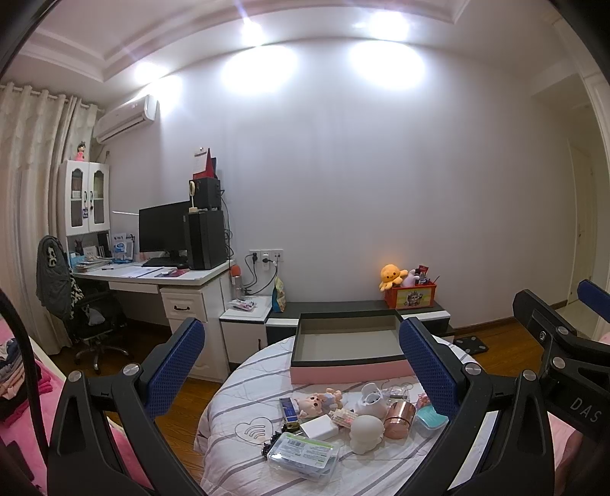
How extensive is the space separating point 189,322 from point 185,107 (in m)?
2.101

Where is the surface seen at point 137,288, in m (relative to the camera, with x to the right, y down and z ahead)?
(-0.996, 0.229, 1.187)

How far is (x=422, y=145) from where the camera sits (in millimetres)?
1390

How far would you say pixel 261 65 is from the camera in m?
1.419

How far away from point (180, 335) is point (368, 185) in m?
1.558

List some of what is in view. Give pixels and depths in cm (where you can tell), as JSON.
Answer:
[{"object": "clear case", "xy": [303, 454]}, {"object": "chair", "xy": [88, 317]}, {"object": "white desk", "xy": [202, 276], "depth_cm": 119.9}, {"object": "orange toy bin", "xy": [410, 296], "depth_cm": 135.3}, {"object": "doll", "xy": [317, 401], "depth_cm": 32.5}, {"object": "white block", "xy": [320, 426], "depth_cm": 27.7}]

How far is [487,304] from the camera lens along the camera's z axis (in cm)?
149.3

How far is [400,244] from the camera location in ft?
4.965

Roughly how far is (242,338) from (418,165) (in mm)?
1636

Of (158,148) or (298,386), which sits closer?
(298,386)

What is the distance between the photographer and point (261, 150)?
1.522 meters

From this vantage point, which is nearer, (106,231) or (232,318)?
(232,318)

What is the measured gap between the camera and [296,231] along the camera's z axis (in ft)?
5.170

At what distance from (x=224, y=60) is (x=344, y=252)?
74.58 inches

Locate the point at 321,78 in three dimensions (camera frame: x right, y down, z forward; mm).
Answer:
(163, -1280, 1394)

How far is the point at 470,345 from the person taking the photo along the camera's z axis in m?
1.344

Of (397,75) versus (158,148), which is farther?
(158,148)

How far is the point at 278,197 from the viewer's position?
1556 millimetres
